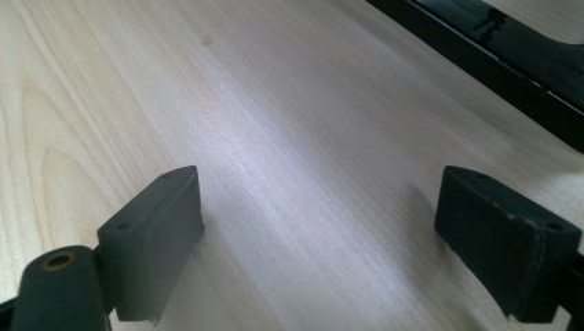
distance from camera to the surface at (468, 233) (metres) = 0.075
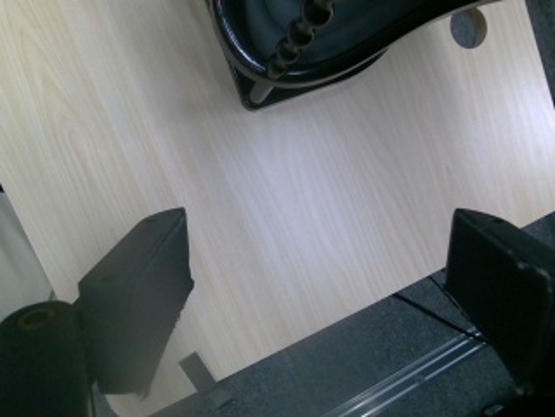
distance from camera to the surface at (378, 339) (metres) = 1.151
